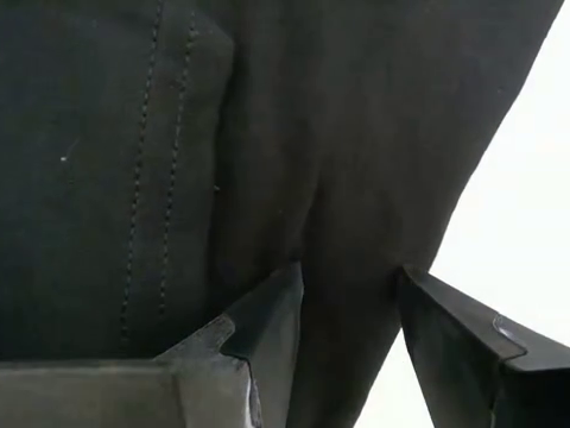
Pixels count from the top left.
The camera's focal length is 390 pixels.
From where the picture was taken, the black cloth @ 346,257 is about 107 millimeters away.
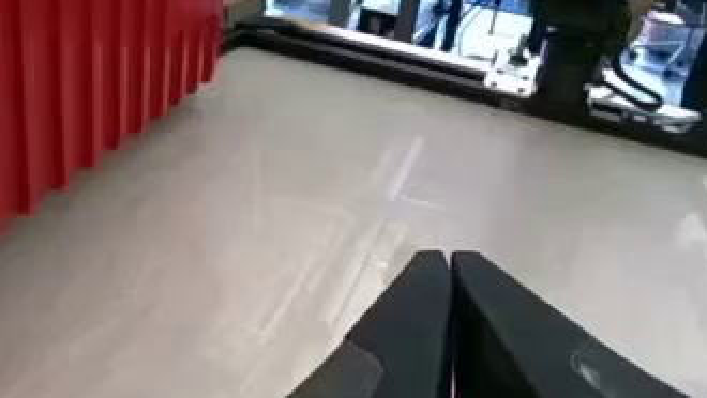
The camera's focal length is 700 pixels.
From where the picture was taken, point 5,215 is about 359 millimeters away.
